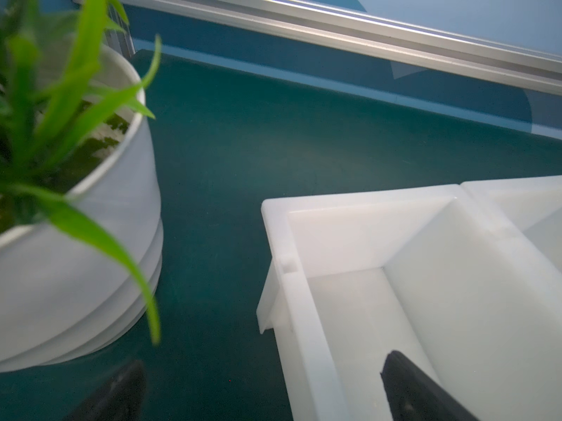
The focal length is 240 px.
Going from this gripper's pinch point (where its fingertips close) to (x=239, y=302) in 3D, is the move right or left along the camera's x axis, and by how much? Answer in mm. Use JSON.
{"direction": "left", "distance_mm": 20}

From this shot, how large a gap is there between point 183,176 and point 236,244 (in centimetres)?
8.5

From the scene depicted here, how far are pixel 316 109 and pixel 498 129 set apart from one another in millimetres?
285

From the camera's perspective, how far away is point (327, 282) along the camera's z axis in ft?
0.579

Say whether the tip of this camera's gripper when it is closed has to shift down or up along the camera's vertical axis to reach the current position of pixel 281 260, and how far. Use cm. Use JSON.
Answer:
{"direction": "up", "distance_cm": 3.9}

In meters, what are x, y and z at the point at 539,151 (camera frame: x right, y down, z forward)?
(0.363, -0.076, 0.382)

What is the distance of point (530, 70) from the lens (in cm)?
32.0

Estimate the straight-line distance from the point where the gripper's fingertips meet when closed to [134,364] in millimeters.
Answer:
46

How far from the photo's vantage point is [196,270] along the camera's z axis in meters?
0.163

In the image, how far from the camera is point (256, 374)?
0.434 feet

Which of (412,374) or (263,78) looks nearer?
(412,374)

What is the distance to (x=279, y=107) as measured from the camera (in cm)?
32.3

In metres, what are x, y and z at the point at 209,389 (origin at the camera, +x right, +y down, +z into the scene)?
(-0.041, 0.095, 0.123)

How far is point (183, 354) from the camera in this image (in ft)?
0.425

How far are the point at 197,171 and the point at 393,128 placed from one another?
0.270 meters

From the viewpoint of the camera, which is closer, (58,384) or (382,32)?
(58,384)

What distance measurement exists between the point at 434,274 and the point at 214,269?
0.143m

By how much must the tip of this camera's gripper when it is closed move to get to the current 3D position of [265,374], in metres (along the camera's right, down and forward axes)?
(0.000, 0.033, 0.044)

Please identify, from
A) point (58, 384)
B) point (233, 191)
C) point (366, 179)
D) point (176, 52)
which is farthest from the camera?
point (176, 52)

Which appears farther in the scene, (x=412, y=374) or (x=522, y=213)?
(x=522, y=213)

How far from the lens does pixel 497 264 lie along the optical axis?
123 mm

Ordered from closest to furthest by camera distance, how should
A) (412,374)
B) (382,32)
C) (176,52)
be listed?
(412,374) < (382,32) < (176,52)

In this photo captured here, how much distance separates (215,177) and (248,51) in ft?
0.713

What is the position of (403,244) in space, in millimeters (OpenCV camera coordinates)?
(83, 23, 171)

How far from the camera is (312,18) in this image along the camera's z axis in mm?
286

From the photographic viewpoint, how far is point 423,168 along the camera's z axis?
0.303 metres

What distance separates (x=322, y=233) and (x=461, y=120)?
38.2 centimetres
